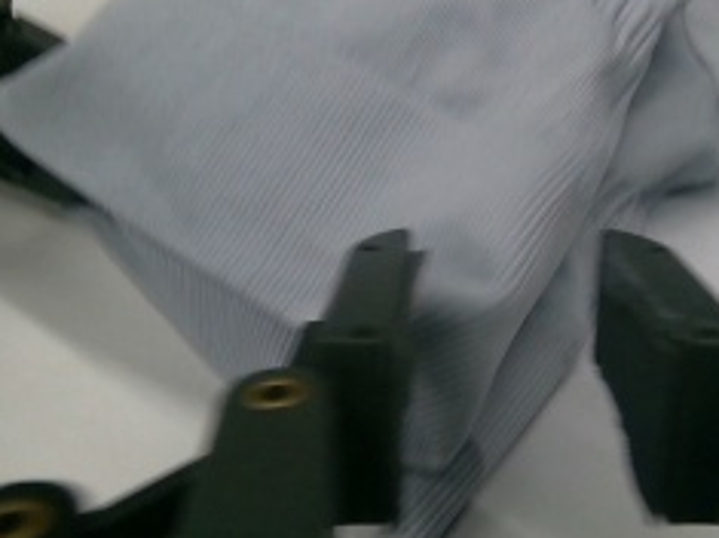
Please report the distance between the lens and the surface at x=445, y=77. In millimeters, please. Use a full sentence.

The estimated depth of the surface at x=445, y=77 from the camera is 162mm.

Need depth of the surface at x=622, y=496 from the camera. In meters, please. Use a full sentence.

The surface at x=622, y=496 sits 0.131m from the camera.

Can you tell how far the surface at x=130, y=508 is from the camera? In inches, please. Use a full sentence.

In camera coordinates, the surface at x=130, y=508 has a depth of 2.6in.

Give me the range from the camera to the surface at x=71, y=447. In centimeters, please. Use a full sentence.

The z-distance from the camera to the surface at x=71, y=447 is 15.8cm.

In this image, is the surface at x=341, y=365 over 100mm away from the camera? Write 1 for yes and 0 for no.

0

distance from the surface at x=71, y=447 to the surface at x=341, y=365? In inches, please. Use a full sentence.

The segment joining the surface at x=71, y=447 and the surface at x=341, y=365 has a length of 4.2in.

